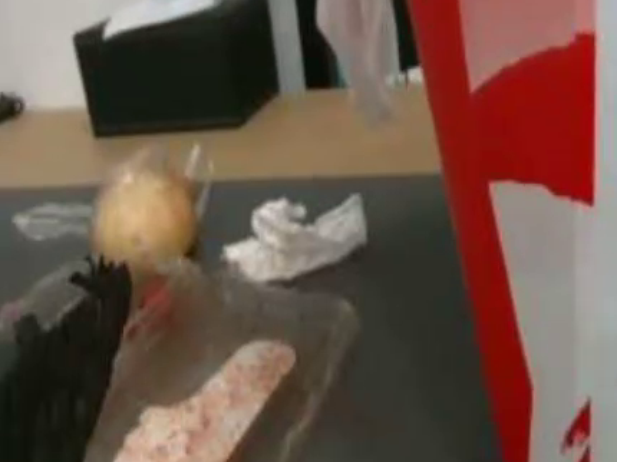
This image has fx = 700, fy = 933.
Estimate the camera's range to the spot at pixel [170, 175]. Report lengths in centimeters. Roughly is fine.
54 centimeters from the camera.
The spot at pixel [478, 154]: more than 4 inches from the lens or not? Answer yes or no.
yes
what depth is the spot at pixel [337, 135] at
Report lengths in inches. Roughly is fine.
Around 29 inches.
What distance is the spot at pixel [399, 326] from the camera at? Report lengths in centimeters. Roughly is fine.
Maybe 41 centimeters.
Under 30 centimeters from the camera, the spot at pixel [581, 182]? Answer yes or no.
yes
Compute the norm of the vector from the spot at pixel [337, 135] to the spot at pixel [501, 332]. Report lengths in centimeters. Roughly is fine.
Approximately 53 centimeters.
